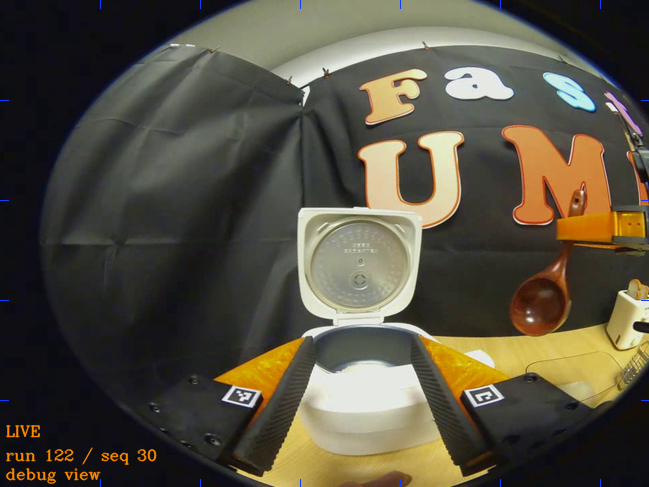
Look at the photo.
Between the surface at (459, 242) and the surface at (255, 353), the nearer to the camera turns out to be the surface at (459, 242).
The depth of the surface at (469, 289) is 478 mm.
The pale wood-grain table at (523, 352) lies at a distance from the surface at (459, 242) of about 418 mm.
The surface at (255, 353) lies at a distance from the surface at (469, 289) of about 699 mm.
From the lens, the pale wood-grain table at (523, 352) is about 320 mm away.
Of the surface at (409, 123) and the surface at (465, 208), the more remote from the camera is the surface at (409, 123).
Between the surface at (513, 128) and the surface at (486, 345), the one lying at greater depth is the surface at (486, 345).
